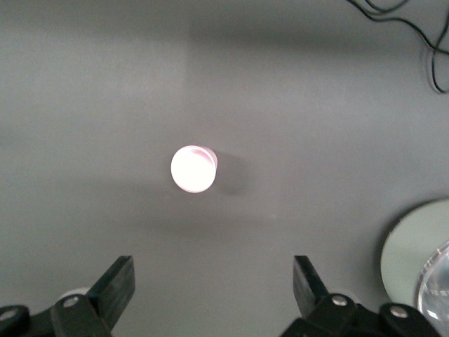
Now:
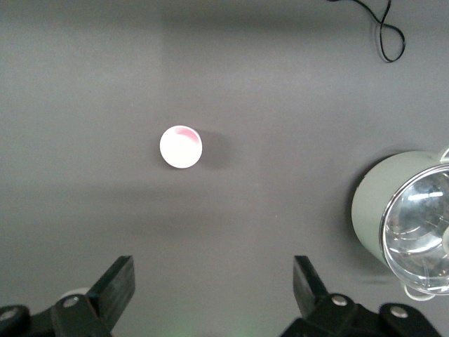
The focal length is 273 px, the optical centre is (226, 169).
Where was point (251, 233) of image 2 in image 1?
[263, 268]
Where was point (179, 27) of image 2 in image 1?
[206, 41]
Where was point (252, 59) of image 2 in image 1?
[281, 80]
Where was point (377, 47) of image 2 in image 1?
[427, 74]
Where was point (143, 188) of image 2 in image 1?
[153, 206]
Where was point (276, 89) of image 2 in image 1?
[305, 114]
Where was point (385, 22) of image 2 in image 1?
[440, 48]
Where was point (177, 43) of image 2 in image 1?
[203, 59]
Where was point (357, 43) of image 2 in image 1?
[403, 69]
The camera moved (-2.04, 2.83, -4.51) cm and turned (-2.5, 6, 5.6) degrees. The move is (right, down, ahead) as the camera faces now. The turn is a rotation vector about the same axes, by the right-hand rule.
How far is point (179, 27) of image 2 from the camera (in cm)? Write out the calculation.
Same point in image 1: (206, 41)
Lens distortion: small
Corrected for the turn = (206, 41) rotated by (2.5, -6, -5.6) degrees = (163, 28)
Parallax in x = 163 − 179 = -16 px
Pixels from centre = 163 − 226 = -63 px
Depth = (focal length × move right − pixels from centre × move ahead) / parallax = (273 × (-2.04) − (-63) × (-4.51)) / (-16) = (-556.92 − 284.13) / (-16) = -841.05 / (-16) = 52.6 cm
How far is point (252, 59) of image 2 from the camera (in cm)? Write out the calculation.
Same point in image 1: (281, 80)
Lens distortion: small
Corrected for the turn = (281, 80) rotated by (2.5, -6, -5.6) degrees = (243, 64)
Parallax in x = 243 − 252 = -9 px, too small to triangulate
Depth ≈ 54.0 cm
